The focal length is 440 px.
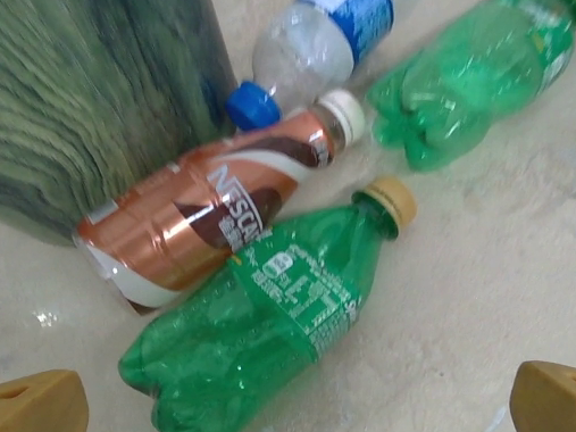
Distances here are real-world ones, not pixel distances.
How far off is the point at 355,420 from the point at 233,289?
0.084 m

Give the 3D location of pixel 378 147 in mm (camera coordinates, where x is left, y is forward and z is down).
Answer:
(-55, 269, -42)

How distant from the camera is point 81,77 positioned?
17.1 centimetres

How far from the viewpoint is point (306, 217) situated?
0.745 ft

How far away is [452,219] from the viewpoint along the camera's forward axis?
242 mm

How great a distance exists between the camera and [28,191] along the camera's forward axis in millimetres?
208

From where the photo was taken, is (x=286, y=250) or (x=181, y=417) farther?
(x=286, y=250)

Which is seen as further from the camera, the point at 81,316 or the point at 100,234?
the point at 81,316

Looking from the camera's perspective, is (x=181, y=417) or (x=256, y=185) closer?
(x=181, y=417)

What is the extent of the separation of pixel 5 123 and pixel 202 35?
103 millimetres

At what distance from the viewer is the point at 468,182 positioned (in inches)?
9.84

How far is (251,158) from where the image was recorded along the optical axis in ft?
0.730

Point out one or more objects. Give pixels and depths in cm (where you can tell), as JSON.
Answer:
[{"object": "copper-brown bottle", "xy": [199, 221], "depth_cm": 20.7}, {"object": "clear blue-labelled bottle", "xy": [324, 39]}, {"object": "green bottle", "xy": [263, 317], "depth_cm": 19.2}]

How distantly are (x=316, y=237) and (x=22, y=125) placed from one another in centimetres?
13.3

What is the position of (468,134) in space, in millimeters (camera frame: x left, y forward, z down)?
(-85, 208, -38)

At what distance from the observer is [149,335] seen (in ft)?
0.643

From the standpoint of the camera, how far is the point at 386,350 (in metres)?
0.217

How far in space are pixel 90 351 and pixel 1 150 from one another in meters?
0.121
